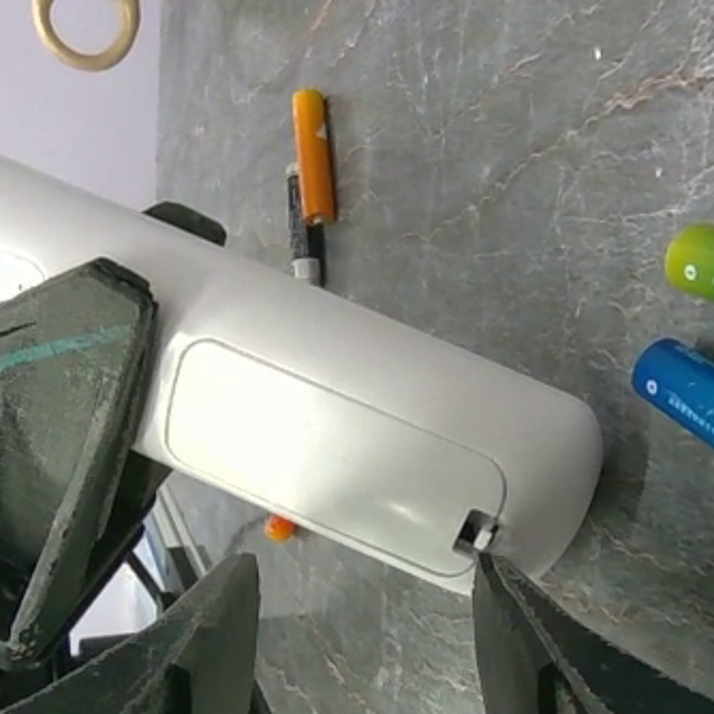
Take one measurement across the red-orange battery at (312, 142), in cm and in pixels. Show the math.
Real span ≈ 4.4 cm
Edges: (308, 90), (320, 224)
Span in pixels = √((320 − 308)² + (224 − 90)²) = 135 px
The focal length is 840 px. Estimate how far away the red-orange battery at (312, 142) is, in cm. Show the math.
Depth = focal length × real span ÷ span in pixels = 840 × 4.4 ÷ 135 = 27.4 cm
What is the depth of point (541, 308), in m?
0.167
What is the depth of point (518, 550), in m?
0.145
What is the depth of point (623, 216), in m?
0.144
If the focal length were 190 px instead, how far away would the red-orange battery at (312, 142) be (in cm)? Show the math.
Depth = focal length × real span ÷ span in pixels = 190 × 4.4 ÷ 135 = 6.2 cm
